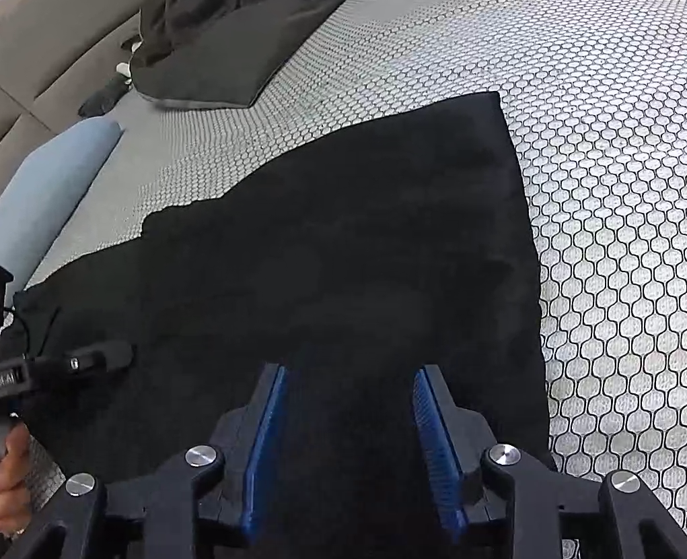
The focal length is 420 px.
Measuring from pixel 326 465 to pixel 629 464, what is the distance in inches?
4.91

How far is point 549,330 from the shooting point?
17.0cm

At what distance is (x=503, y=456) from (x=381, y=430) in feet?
0.309

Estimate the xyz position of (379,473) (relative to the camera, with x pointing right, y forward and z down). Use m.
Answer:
(0.014, 0.154, 0.078)

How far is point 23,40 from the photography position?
1.111m

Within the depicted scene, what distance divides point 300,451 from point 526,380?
0.102 metres

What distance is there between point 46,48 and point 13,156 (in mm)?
503

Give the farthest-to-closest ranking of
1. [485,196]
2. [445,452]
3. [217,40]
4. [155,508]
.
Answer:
[217,40] → [485,196] → [445,452] → [155,508]

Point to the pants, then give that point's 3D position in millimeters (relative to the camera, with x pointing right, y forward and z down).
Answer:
[332,250], at (-6, 239, -16)

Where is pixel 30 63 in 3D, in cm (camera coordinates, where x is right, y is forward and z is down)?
(-128.5, 116.7, -88.3)

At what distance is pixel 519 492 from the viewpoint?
0.216 feet

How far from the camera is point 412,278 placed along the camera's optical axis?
205 mm

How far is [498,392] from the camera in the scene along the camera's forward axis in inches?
6.24

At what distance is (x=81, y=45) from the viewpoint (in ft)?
4.410

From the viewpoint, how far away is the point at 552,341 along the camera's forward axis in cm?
16.6

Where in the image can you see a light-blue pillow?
(50,203)

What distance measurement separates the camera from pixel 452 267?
200mm

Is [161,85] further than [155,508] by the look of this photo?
Yes

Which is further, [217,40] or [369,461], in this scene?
[217,40]
